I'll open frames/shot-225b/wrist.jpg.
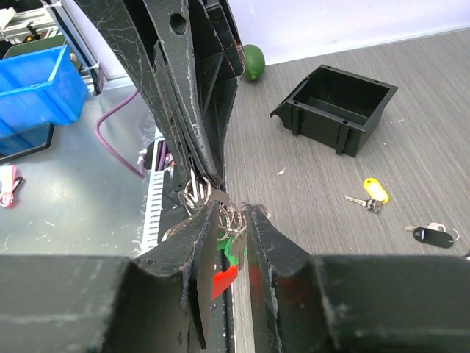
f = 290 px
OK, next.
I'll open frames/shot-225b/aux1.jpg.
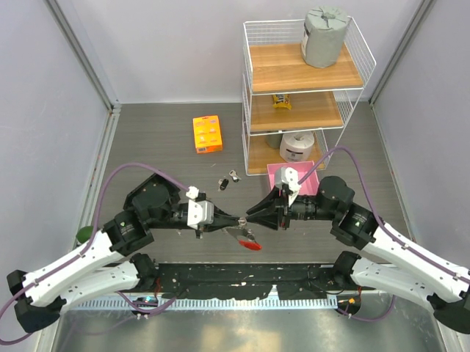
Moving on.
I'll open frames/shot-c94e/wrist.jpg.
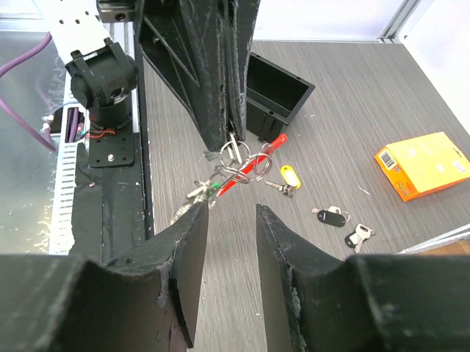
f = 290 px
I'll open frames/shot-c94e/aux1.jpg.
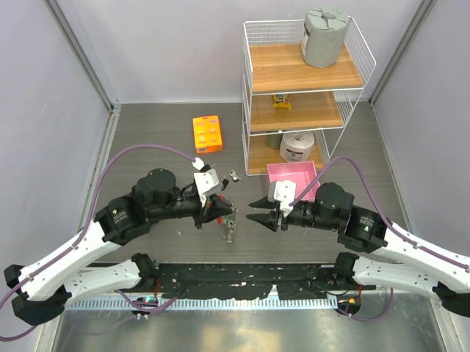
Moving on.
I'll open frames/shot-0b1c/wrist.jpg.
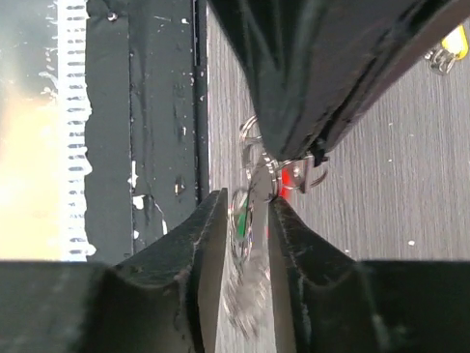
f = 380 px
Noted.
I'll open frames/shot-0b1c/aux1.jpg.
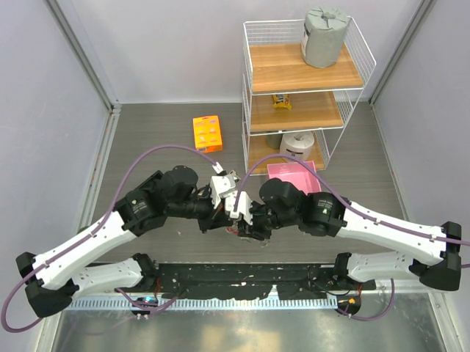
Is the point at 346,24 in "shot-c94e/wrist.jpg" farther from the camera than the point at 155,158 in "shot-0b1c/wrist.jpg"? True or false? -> true
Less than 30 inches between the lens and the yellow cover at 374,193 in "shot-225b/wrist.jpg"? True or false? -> true
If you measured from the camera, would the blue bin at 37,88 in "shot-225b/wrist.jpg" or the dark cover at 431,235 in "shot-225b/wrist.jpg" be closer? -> the dark cover
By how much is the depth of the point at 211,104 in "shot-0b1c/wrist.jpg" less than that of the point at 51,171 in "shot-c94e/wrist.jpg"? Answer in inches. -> 3.5 inches
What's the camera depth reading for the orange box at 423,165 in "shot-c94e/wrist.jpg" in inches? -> approx. 20.4 inches
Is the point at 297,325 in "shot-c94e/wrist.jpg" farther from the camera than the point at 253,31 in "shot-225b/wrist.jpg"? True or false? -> false
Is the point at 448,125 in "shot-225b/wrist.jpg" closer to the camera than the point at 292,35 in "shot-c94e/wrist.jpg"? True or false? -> true
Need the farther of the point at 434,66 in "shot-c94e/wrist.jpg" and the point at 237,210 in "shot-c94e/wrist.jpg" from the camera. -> the point at 434,66 in "shot-c94e/wrist.jpg"
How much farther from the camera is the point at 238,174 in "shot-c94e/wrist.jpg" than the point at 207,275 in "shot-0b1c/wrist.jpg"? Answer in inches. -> 2.3 inches
